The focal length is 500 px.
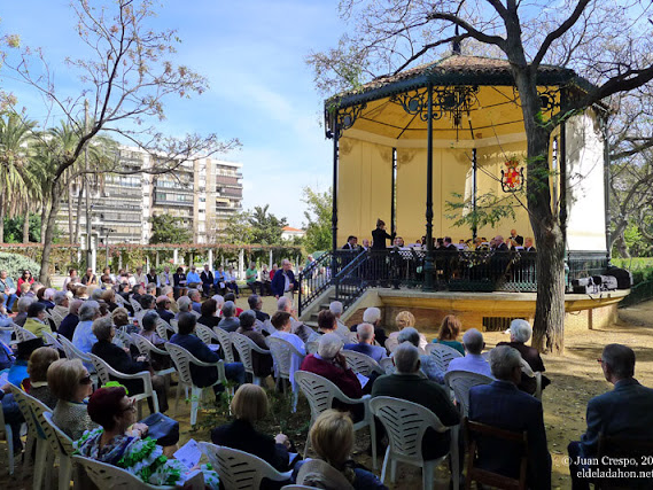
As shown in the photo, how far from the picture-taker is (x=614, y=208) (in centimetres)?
2641

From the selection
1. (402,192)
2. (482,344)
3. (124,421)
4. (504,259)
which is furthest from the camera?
(402,192)

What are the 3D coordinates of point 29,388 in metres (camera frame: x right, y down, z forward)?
(-2.15, 1.04, 3.59)

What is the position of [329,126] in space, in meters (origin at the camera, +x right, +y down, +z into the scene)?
(0.09, -3.07, 13.04)

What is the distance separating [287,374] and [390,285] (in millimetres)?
5357

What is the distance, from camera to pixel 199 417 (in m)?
5.14

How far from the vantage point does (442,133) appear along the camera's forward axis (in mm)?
15738

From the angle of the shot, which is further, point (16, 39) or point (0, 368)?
point (16, 39)

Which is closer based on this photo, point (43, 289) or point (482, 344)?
point (482, 344)

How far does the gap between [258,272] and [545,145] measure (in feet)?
50.4

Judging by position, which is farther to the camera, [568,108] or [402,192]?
[402,192]

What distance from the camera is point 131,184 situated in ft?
223

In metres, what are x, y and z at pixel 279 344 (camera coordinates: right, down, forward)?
(-0.49, 1.04, 5.21)

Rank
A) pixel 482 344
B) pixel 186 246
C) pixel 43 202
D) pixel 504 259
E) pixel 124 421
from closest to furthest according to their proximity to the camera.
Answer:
pixel 124 421 < pixel 482 344 < pixel 504 259 < pixel 186 246 < pixel 43 202

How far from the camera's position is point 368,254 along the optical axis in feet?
34.2

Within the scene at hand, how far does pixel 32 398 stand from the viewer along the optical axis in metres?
3.15

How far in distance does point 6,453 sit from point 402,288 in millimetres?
7501

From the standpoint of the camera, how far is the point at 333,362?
157 inches

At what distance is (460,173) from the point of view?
1556cm

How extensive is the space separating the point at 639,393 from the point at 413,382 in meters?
1.27

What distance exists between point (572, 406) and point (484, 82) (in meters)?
6.59

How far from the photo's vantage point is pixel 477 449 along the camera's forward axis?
10.1 ft

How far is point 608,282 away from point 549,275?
136 inches
